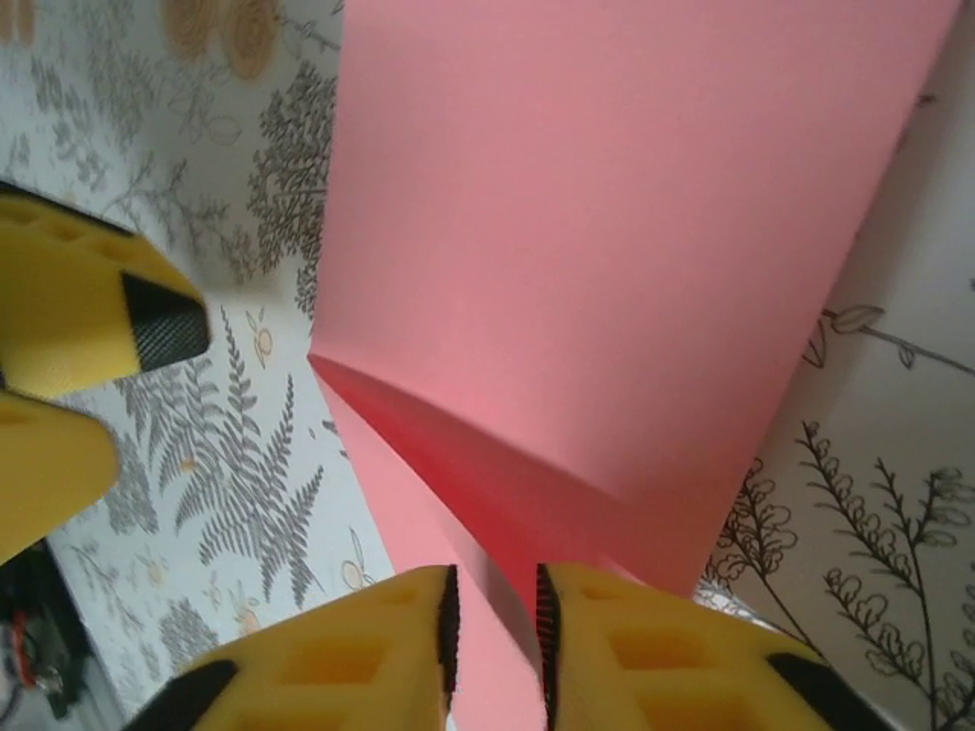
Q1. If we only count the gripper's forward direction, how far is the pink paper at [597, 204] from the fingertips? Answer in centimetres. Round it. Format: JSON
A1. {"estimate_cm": 4}

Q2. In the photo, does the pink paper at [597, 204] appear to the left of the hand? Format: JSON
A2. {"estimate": false}

